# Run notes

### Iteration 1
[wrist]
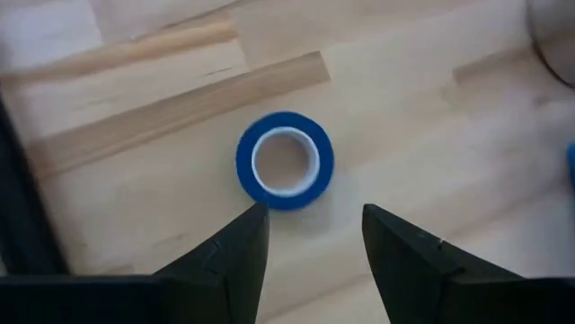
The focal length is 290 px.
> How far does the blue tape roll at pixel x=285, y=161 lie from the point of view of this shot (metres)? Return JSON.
{"answer_m": 0.23}
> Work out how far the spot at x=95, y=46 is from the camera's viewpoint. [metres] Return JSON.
{"answer_m": 0.21}
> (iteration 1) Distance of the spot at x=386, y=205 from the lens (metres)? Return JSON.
{"answer_m": 0.24}
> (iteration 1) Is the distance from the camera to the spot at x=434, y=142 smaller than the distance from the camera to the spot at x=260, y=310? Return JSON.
{"answer": false}

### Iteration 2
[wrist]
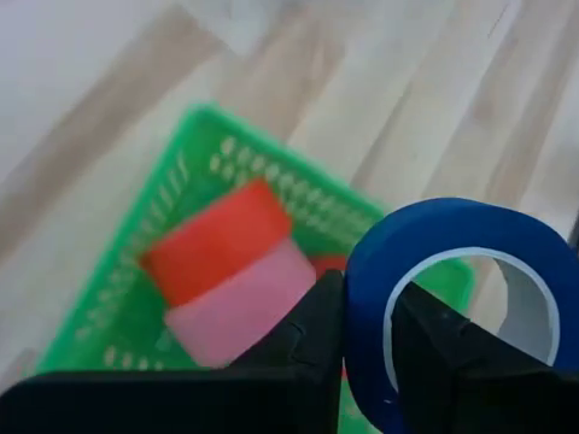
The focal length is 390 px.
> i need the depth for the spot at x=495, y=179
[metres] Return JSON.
{"answer_m": 0.34}
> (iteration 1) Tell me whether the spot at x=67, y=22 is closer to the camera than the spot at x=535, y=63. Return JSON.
{"answer": true}
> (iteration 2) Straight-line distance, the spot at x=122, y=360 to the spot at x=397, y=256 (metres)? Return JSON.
{"answer_m": 0.17}
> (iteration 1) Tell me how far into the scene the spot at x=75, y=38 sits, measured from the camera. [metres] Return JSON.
{"answer_m": 0.20}
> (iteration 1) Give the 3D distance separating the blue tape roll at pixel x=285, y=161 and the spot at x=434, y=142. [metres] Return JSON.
{"answer_m": 0.14}
